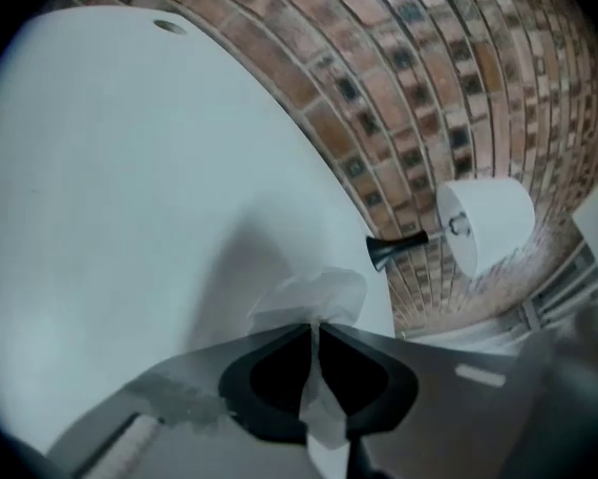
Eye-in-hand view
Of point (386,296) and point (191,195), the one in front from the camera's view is point (191,195).
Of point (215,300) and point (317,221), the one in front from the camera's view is point (215,300).
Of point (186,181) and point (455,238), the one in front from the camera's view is point (186,181).
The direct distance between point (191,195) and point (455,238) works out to 45.1 centimetres.
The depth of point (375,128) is 24.9 centimetres.
